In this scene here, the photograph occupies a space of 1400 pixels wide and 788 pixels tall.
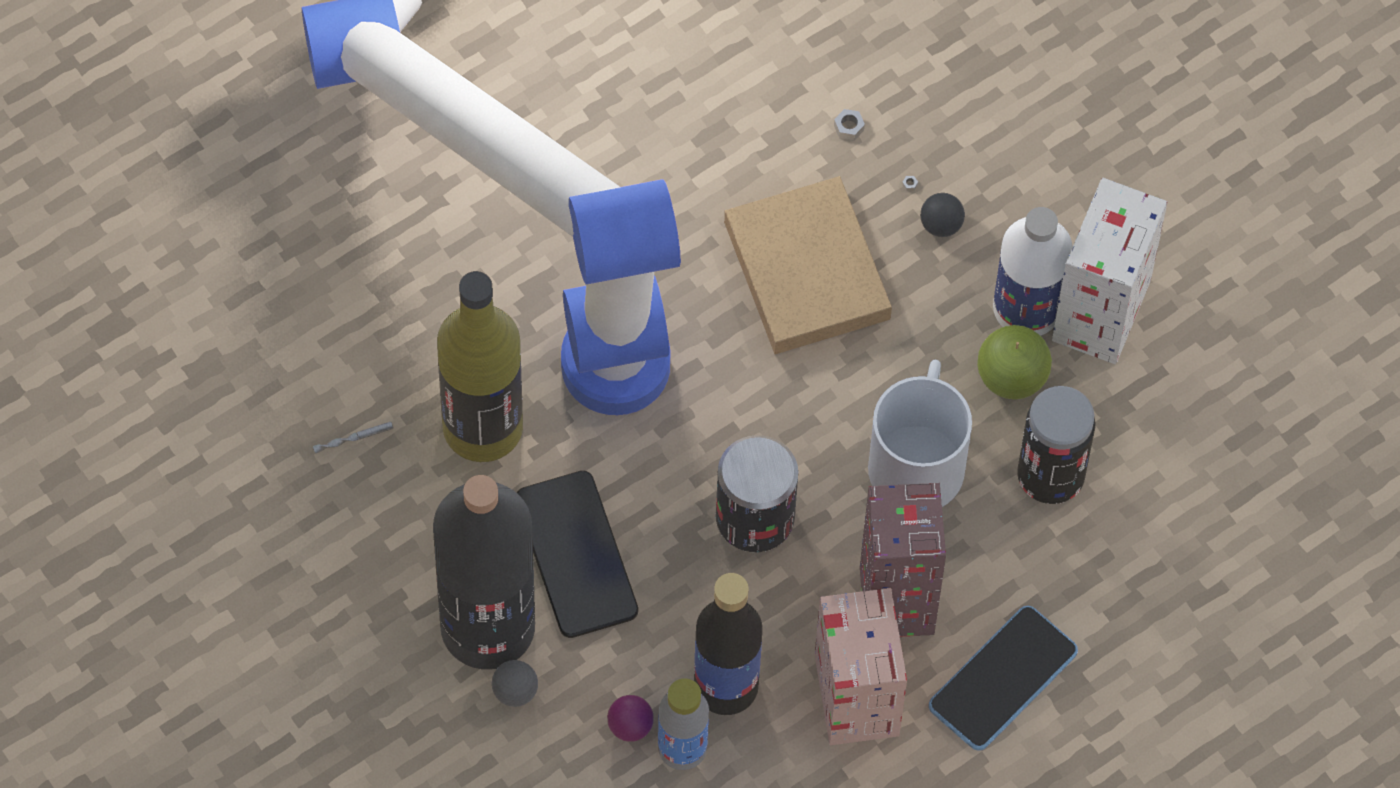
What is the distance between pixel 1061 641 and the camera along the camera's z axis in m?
4.950

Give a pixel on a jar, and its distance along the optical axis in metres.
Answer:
[1056, 445], 4.896 metres

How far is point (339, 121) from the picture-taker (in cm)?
517.3

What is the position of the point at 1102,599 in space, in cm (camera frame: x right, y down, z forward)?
(37.4, 19.1, 497.7)

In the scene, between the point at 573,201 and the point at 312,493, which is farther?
the point at 312,493

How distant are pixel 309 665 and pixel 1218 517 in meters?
0.860

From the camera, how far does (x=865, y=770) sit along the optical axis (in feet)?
16.086

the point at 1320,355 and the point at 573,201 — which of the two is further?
the point at 1320,355

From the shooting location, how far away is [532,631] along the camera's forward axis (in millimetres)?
4934

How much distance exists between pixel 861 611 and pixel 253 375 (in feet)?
2.142

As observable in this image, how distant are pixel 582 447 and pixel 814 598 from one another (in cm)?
26.5

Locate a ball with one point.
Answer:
(942, 214)

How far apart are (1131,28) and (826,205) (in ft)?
1.208

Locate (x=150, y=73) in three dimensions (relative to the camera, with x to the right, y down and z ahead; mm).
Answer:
(-533, -311, 5192)

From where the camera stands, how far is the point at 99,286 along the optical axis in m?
5.095

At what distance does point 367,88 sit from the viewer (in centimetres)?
503.0

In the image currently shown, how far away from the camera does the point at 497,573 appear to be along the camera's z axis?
15.539 ft

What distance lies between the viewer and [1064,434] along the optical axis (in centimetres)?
489.5
